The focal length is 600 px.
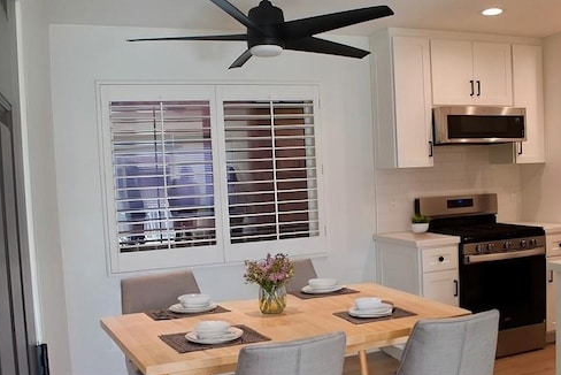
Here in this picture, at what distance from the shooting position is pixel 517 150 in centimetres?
505

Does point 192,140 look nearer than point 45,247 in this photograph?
No

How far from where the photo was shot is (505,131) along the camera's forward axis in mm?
4885

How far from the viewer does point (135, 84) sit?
168 inches

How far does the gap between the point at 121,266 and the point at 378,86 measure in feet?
7.82

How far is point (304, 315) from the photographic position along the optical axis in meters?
2.82

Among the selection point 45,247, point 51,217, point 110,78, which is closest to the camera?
point 45,247

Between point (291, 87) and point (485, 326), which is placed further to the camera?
point (291, 87)

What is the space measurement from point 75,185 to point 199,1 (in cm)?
149

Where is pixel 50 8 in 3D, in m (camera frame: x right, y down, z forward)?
(-1.38, -1.07, 3.73)

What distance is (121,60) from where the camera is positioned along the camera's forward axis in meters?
4.24

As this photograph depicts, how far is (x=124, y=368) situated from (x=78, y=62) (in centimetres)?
213

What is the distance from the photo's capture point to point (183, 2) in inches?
148

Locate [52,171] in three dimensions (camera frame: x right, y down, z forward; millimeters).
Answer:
(-1234, -82, 3344)

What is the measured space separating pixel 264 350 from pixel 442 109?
10.8ft

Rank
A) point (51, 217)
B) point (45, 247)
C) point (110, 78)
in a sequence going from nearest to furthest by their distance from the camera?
point (45, 247)
point (51, 217)
point (110, 78)

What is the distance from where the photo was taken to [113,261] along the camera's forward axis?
421cm

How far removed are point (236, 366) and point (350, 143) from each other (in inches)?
119

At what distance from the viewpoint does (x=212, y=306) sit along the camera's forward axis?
3051 millimetres

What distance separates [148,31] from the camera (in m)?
4.32

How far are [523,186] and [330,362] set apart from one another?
13.2ft

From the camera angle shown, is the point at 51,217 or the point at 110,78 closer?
the point at 51,217

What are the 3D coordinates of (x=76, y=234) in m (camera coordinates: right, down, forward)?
(-1.39, 0.32, 4.18)
